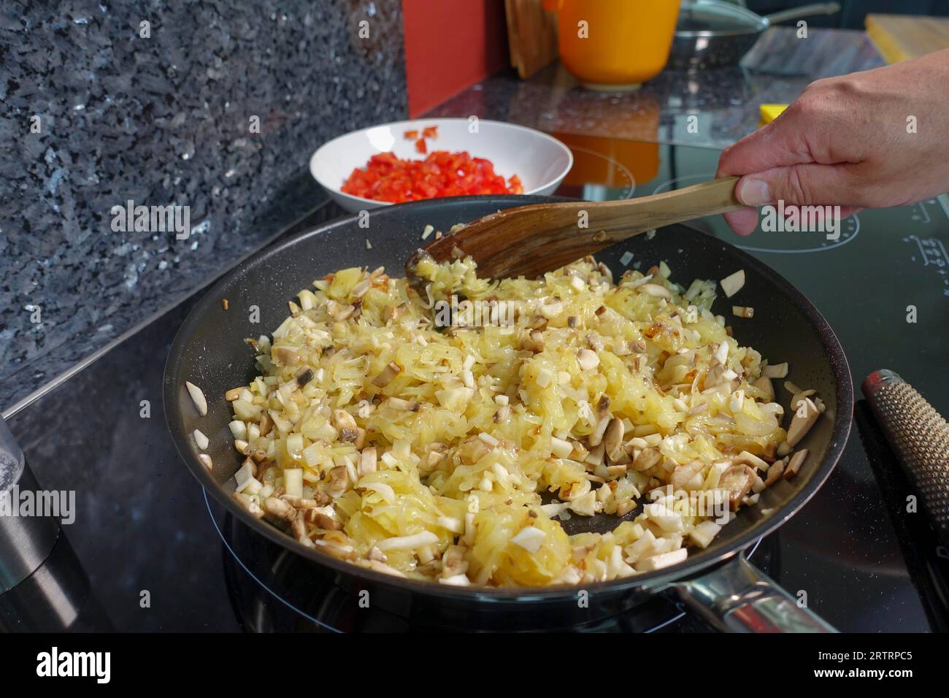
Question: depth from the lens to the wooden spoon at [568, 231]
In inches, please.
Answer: 19.6 inches

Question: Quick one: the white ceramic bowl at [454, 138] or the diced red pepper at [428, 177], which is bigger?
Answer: the white ceramic bowl

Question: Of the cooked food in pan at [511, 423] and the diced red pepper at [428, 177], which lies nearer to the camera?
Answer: the cooked food in pan

